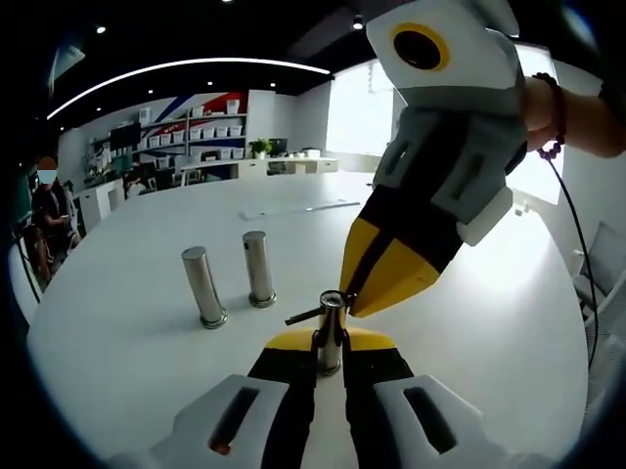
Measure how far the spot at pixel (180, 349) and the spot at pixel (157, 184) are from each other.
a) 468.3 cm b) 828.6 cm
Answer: a) 468.3 cm
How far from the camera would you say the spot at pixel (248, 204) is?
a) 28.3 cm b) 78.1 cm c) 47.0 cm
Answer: c) 47.0 cm
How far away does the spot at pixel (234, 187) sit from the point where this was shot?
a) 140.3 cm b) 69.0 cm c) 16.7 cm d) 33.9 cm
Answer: b) 69.0 cm
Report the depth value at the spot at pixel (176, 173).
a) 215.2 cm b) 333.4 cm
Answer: b) 333.4 cm
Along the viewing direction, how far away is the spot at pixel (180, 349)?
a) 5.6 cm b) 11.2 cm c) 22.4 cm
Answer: b) 11.2 cm
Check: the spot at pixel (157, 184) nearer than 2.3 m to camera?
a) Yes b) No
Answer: b) No
